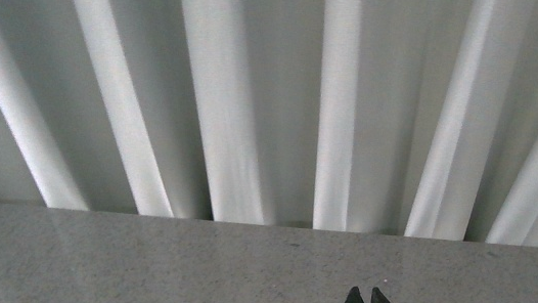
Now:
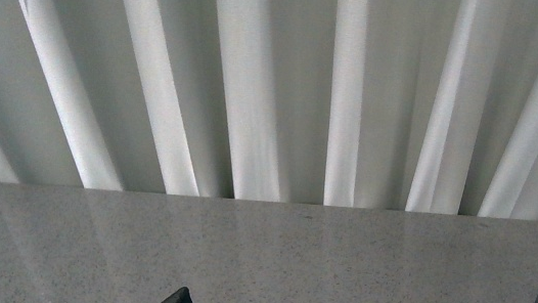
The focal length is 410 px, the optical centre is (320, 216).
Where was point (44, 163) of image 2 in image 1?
[0, 178]
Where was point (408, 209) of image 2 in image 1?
[408, 234]
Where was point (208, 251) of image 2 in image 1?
[177, 289]
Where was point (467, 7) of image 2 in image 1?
[482, 9]
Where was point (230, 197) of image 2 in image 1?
[208, 218]
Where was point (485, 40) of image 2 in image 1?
[502, 48]
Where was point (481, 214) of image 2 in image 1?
[490, 240]
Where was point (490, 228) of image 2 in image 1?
[500, 259]
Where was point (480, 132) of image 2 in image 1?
[491, 151]
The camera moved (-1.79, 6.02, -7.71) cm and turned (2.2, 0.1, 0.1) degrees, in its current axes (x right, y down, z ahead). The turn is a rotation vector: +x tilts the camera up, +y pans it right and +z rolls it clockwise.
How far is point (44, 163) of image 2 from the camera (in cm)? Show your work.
Same point in image 1: (0, 178)
Lens distortion: small
Without the rotation = (0, 178) rotated by (-2.2, -0.1, -0.1) degrees = (0, 194)
Disparity in x = 0 - 44 = -44 px
Pixels from centre = 0 - 320 = -320 px
Depth = (focal length · move right - pixels from centre · move ahead) / disparity = (410 · (-1.79) - (-320) · (-7.71)) / (-44) = (-733.9 - 2467.2) / (-44) = -3201.1 / (-44) = 72.8 cm
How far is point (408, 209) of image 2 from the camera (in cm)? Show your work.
Same point in image 1: (408, 234)
Lens distortion: small
Without the rotation = (408, 234) rotated by (-2.2, -0.1, -0.1) degrees = (408, 250)
Disparity in y = 250 - 209 = 41 px
Pixels from centre = 250 - 216 = 34 px
Depth = (focal length · move down - pixels from centre · move ahead) / disparity = (410 · 6.02 - 34 · (-7.71)) / 41 = (2468.2 - (-262.14)) / 41 = 2730.34 / 41 = 66.6 cm
